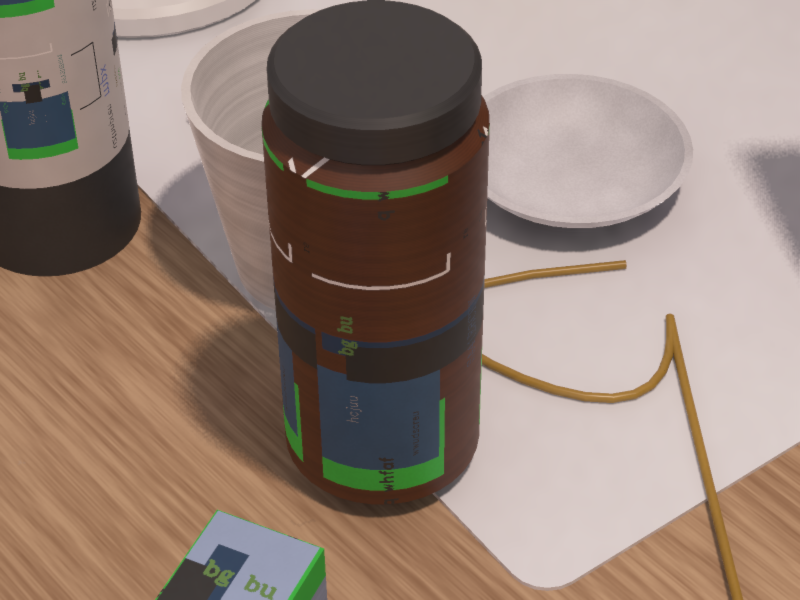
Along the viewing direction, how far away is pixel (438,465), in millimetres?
Around 534 millimeters.
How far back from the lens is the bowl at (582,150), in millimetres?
Around 664 millimeters.
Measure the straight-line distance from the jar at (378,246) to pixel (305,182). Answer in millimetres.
Around 26 millimeters.
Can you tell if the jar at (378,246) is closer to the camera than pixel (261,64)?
Yes.
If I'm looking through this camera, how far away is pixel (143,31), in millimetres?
Around 719 millimeters.
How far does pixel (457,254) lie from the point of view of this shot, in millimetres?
Around 481 millimeters.
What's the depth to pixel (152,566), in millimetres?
Around 532 millimeters.
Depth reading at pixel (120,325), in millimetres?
Around 606 millimeters.
